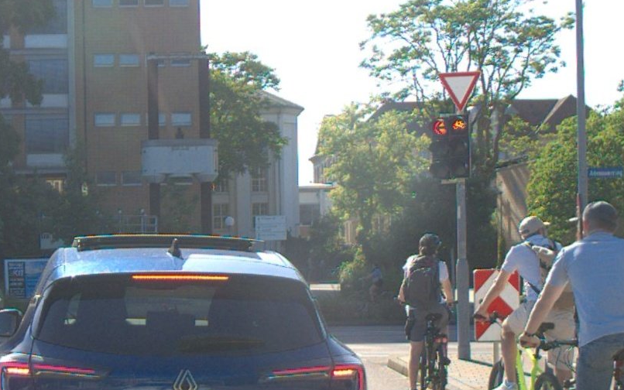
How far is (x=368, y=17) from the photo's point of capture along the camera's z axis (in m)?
69.7

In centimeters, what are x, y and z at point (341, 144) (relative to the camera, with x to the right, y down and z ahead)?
(178, -305, 8024)

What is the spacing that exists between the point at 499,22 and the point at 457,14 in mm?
4635

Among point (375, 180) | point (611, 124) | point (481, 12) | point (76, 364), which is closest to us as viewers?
point (76, 364)

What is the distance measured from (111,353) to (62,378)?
22 centimetres

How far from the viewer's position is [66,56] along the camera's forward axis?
7876cm

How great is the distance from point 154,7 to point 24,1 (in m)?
25.5

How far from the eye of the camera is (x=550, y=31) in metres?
70.5

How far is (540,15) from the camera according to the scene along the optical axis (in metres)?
72.1

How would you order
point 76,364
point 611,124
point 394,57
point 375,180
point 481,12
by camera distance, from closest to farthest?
1. point 76,364
2. point 611,124
3. point 481,12
4. point 394,57
5. point 375,180

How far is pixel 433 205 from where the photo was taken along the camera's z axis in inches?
1576

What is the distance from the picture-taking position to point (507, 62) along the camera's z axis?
222 ft

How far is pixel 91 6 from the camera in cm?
7905

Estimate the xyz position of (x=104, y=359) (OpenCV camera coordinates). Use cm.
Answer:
(-82, 62, 485)

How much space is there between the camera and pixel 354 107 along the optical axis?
240 ft

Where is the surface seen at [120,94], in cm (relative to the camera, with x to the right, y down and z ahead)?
(-1216, -610, 7906)

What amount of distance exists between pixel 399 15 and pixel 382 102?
5.31m

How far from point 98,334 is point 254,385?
2.13 ft

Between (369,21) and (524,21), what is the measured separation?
28.6 ft

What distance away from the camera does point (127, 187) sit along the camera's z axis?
78826 millimetres

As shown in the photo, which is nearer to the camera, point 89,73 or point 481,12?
point 481,12
